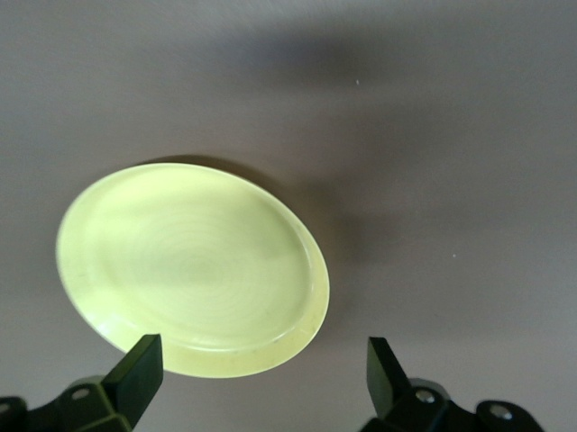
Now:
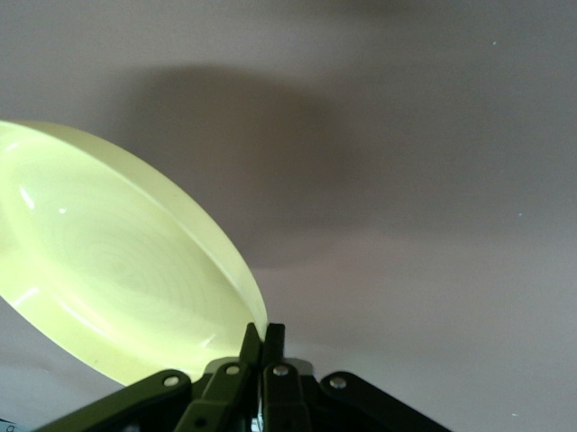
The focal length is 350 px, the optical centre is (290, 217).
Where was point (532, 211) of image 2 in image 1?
[467, 254]
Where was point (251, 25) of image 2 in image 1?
[110, 107]
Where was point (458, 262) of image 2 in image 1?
[408, 322]
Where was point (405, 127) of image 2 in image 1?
[298, 185]
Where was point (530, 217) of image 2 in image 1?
[467, 260]
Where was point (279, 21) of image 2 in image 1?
[136, 99]
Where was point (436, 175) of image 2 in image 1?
[349, 230]
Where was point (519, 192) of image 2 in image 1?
[445, 234]
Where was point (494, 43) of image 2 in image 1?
[359, 86]
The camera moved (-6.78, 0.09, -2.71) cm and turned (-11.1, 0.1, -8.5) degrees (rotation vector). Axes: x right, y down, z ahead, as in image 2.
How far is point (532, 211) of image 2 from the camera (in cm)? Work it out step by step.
Same point in image 1: (467, 254)
Lens distortion: small
With the camera's turn undone = (467, 254) rotated by (11.1, -0.1, 8.5) degrees = (462, 212)
Shift in x = 462 - 532 = -70 px
Pixels from centre = 462 - 290 = 172 px
Depth = (focal length * move right - pixels from centre * move ahead) / shift = (350 * (-6.78) - 172 * (-2.71)) / (-70) = (-2373 - (-466.12)) / (-70) = -1906.88 / (-70) = 27.2 cm
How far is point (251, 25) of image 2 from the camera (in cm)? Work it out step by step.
Same point in image 1: (110, 107)
Lens distortion: small
With the camera's turn undone = (110, 107) rotated by (11.1, -0.1, 8.5) degrees = (118, -2)
Shift in x = 118 - 251 = -133 px
Pixels from centre = 118 - 290 = -172 px
Depth = (focal length * move right - pixels from centre * move ahead) / shift = (350 * (-6.78) - (-172) * (-2.71)) / (-133) = (-2373 - 466.12) / (-133) = -2839.12 / (-133) = 21.3 cm
